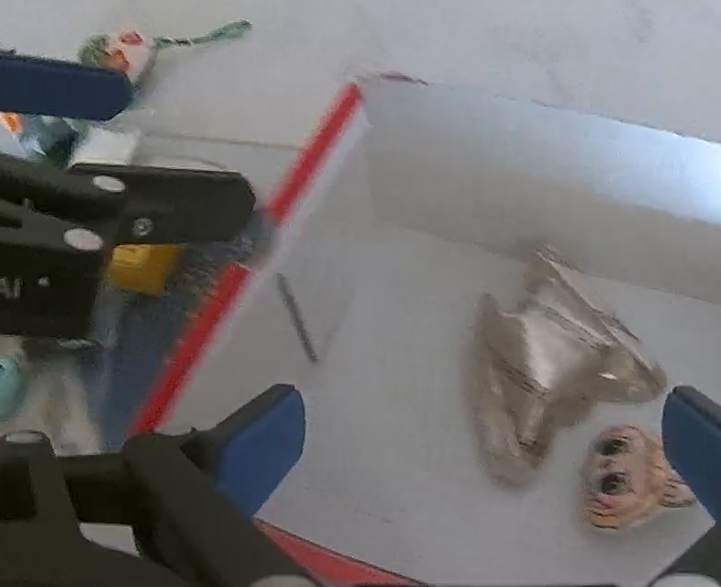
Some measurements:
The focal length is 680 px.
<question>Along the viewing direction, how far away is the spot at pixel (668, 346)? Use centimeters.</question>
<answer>33.5 centimeters</answer>
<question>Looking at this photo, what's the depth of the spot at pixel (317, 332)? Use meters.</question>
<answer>0.350 meters</answer>
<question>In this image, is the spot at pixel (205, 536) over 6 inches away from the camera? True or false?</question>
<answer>false</answer>
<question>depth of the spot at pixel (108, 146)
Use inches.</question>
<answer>18.4 inches</answer>
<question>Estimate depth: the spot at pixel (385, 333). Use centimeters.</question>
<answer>36.7 centimeters</answer>
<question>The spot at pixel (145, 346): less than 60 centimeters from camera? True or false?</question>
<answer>true</answer>
